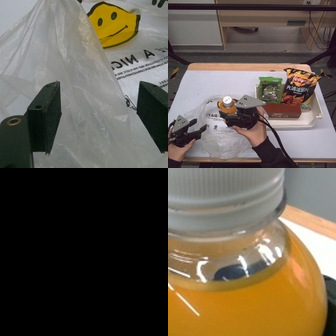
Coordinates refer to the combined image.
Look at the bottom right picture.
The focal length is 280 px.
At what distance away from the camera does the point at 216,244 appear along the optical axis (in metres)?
0.063

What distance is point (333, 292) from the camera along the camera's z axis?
0.302 feet

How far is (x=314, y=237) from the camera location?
0.516 meters

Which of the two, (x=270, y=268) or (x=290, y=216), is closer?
(x=270, y=268)

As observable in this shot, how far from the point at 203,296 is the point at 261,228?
0.020 meters

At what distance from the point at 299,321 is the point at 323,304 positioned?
0.044 feet

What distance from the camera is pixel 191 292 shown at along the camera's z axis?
0.063 m

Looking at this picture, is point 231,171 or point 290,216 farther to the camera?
point 290,216

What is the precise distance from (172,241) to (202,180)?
17 mm

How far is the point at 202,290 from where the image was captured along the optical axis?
0.208 ft

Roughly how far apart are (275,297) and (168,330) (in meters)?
0.026

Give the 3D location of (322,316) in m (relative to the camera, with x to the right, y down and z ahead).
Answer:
(0.018, 0.017, 0.081)

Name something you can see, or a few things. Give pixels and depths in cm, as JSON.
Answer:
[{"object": "orange bottle", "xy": [217, 316], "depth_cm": 6.2}]

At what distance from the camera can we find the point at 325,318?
8.3cm

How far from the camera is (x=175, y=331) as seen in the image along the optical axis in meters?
0.061

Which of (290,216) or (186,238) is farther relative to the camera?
(290,216)

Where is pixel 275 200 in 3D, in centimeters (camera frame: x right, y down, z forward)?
(0.5, -1.1, 6.5)

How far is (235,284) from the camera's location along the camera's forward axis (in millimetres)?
65
